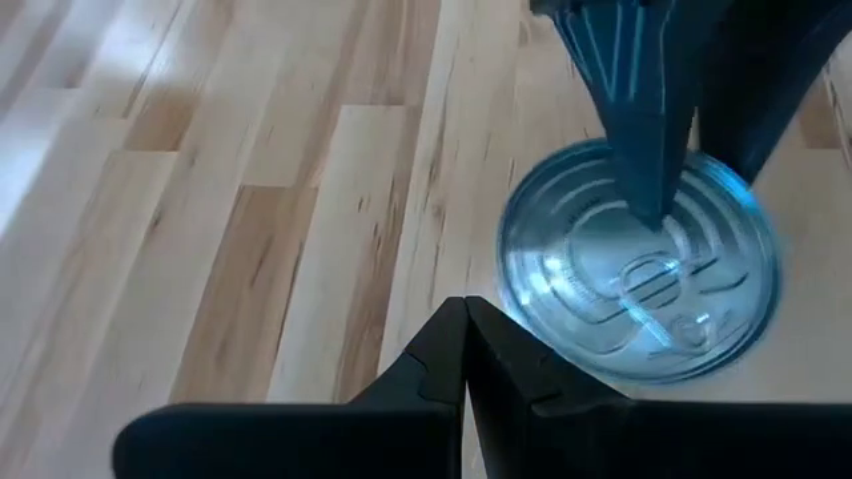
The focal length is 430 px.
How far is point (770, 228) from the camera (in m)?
0.13
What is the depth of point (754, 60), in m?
0.14
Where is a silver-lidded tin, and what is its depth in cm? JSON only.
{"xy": [648, 304], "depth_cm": 13.1}
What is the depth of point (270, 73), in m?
0.24
